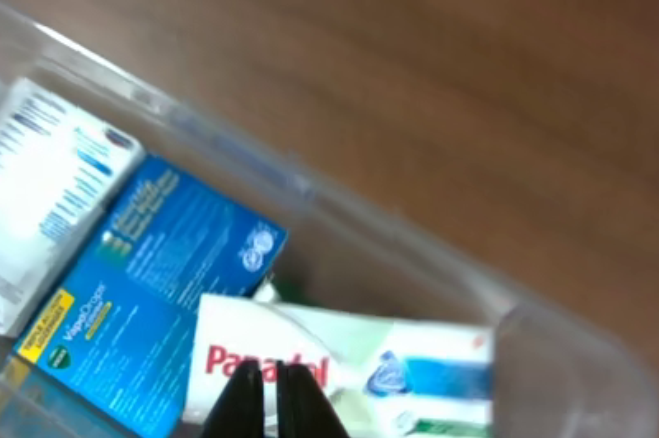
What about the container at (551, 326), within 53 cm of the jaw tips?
Yes

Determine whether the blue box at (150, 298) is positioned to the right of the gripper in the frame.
No

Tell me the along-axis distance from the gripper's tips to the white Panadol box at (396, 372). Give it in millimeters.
89

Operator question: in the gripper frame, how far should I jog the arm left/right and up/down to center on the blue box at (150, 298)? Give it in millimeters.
61 to the left and 76 down

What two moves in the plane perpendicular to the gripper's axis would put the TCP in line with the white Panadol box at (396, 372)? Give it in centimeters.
4.4 to the right and 8.1 down

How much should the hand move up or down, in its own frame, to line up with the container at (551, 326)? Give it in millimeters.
107 down

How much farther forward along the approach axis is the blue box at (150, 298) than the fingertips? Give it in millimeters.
129

